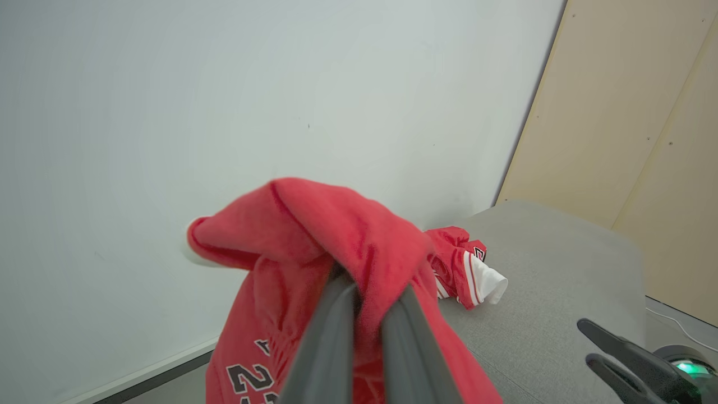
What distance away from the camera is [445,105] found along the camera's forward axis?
38.86 inches

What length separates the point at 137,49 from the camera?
0.387 meters

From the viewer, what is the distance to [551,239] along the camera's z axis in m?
0.811

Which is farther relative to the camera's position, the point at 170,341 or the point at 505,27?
the point at 505,27

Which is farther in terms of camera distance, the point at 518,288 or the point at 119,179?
the point at 518,288

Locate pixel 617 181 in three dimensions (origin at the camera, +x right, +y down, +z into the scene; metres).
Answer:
(1.292, -0.172, 1.317)

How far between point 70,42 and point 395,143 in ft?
2.432

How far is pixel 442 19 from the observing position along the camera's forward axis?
800 mm

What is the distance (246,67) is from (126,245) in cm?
39.1

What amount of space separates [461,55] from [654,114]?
3.295 feet

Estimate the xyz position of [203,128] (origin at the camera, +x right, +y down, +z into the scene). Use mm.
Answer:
(-285, -160, 493)

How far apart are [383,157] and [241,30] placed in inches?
19.95

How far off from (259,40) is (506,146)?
151.4 cm

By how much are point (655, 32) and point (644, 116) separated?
0.353 m

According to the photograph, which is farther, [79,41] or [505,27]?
[505,27]

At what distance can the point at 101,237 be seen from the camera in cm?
44.5

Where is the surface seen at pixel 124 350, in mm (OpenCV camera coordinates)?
(-486, 279, 539)

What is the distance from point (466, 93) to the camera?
1.049m

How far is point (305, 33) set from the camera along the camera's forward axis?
21.60 inches

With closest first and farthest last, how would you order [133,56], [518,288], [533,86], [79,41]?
[79,41], [133,56], [518,288], [533,86]

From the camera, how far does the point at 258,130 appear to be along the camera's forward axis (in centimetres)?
56.3

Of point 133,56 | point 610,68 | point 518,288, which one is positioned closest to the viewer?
point 133,56

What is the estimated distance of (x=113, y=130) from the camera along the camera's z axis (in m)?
0.404
